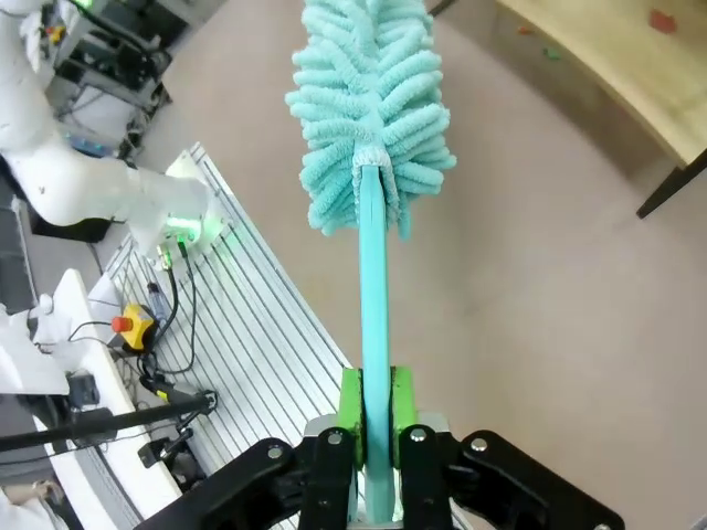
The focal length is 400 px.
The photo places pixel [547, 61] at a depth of 42.7cm.
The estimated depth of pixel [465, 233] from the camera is 46.1cm.
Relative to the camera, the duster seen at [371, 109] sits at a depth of 13.3cm.
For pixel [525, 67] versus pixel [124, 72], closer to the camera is pixel [525, 67].
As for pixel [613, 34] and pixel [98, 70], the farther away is pixel [98, 70].
